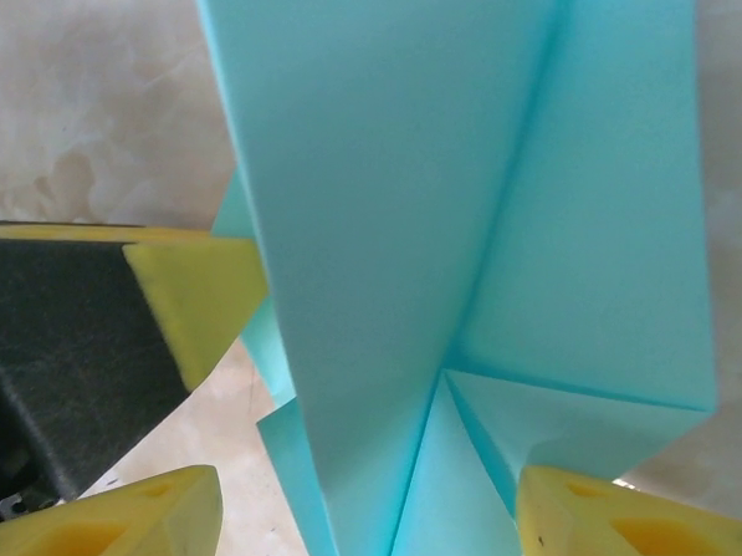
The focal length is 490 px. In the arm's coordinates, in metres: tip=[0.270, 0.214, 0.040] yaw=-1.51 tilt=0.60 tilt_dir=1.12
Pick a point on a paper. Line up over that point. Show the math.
Paper: pixel (556, 179)
Going straight down, the gripper lands at: (421, 440)
Gap right in the picture ≈ 0.026 m
Gap up in the picture ≈ 0.058 m
Picture right, in the arm's axes = (cos(yaw), sin(yaw)) = (cos(-1.51), sin(-1.51)) = (0.061, -0.998)
Picture up, in the arm's axes = (-sin(yaw), cos(yaw)) = (0.998, 0.061)
Move = gap right * picture right + gap up * picture up = 0.026 * (0.061, -0.998) + 0.058 * (0.998, 0.061) = (0.059, -0.022) m
Goal = tip + move = (0.270, 0.214) + (0.059, -0.022) = (0.329, 0.192) m
Length of the move = sqrt(0.059^2 + (-0.022)^2) = 0.063 m
Already lined up (within 0.02 m)? 0.063 >= 0.02, so no
